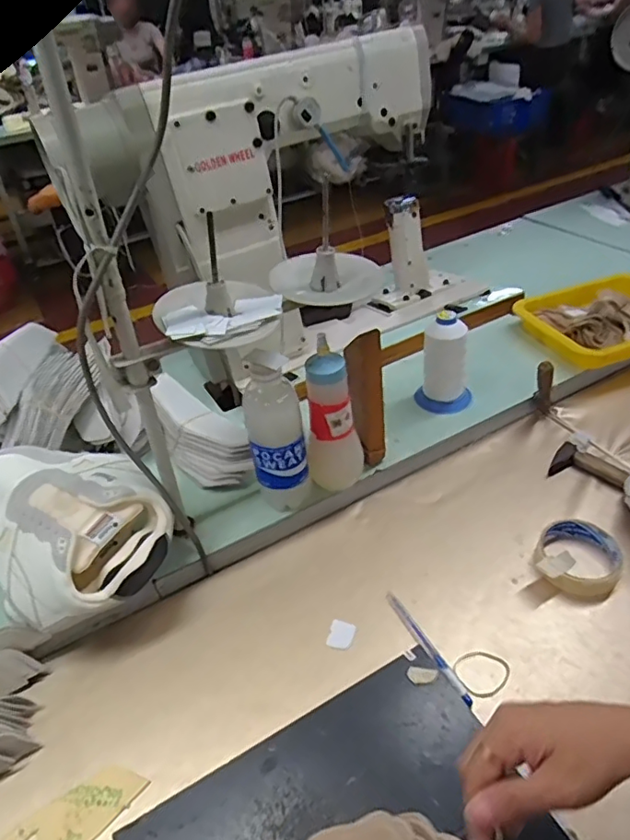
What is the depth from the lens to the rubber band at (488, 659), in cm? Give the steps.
Edge pixels: (452, 669), (510, 669)
Real size across the view: about 5.6 cm
Size in pixels = 510 - 452 = 58 px
Focal length: about 560 px
Distance from the camera = focal length * real size / size in pixels = 560 * 5.6 / 58 = 54.1 cm
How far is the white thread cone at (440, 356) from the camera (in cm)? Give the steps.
Edge pixels: (443, 310), (450, 414)
Real size across the view: about 14.6 cm
Size in pixels = sqrt((450 - 443)^2 + (414 - 310)^2) = 104 px
Distance from the camera = focal length * real size / size in pixels = 560 * 14.6 / 104 = 78.6 cm
